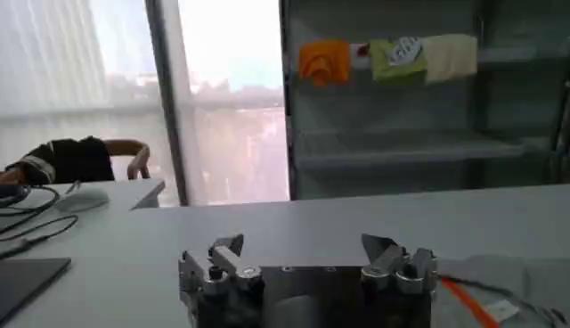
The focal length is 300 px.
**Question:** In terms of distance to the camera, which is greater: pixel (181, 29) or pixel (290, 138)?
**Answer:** Pixel (181, 29).

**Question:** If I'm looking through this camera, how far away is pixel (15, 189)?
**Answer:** 0.70 m.

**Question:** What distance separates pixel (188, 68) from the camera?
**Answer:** 1.66 m.

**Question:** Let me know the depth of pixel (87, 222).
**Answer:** 0.59 m.

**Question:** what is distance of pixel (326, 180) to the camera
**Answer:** 1.55 m.

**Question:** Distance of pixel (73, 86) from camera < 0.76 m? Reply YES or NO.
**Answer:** NO.

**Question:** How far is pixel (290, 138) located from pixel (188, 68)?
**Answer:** 0.96 m.

